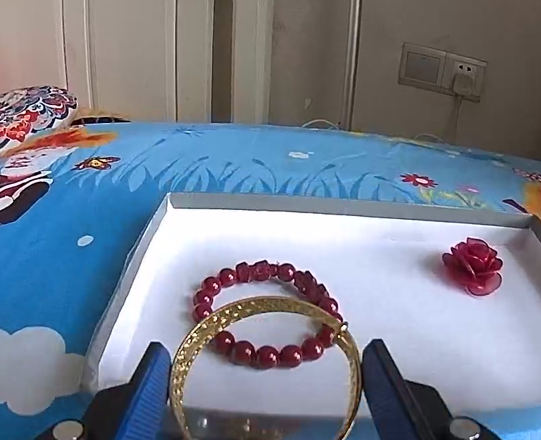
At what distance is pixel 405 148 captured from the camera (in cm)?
48.4

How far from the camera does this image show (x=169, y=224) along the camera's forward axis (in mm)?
281

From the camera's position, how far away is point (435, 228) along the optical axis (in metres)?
0.297

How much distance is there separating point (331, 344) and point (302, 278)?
0.156ft

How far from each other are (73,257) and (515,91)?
2.778ft

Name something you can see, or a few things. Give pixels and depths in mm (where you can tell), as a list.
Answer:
- gold bangle (267,389)
- white tray (403,210): 294 mm
- red bead bracelet (268,356)

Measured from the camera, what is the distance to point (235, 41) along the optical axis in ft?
2.524

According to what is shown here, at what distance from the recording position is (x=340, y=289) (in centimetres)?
25.0

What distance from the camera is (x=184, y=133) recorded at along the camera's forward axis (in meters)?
0.465

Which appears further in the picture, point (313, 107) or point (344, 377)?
point (313, 107)

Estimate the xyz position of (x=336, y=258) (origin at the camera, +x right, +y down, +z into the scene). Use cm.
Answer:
(4.4, 2.6, 27.5)

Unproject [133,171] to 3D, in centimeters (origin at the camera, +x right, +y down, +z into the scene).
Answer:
(-13.5, -4.9, 39.3)

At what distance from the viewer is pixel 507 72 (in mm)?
711

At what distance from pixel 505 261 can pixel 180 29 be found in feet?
2.551

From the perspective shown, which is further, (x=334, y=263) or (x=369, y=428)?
(x=334, y=263)

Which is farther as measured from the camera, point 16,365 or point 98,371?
point 16,365

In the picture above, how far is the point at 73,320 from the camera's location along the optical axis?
0.220 m

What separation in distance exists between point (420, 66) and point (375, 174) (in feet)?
1.583
